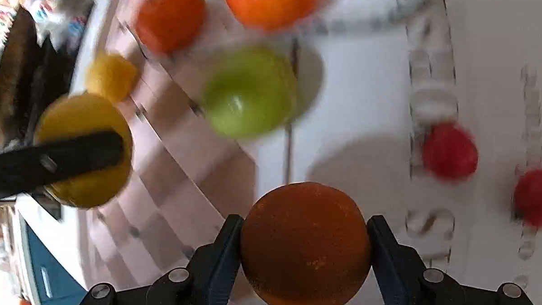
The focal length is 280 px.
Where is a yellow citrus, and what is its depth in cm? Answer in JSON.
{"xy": [81, 114], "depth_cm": 9.8}
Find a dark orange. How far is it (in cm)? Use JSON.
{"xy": [305, 241], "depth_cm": 9.2}
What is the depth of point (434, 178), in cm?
14.2
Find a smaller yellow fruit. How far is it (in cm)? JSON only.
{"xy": [111, 75], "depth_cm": 21.6}
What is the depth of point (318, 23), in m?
0.156
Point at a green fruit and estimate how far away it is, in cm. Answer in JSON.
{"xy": [250, 94], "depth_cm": 13.6}
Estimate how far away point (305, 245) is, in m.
0.091
